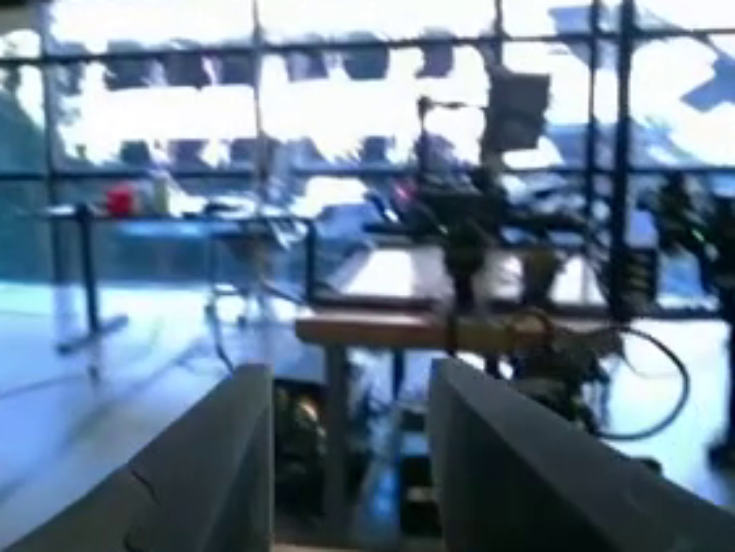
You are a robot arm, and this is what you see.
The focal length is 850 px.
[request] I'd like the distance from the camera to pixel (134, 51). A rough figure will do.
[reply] 16 ft.
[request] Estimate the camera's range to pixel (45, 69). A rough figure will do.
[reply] 16 ft.
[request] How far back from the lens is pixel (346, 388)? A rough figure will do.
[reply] 8 ft.
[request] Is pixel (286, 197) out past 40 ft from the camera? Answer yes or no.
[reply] No.
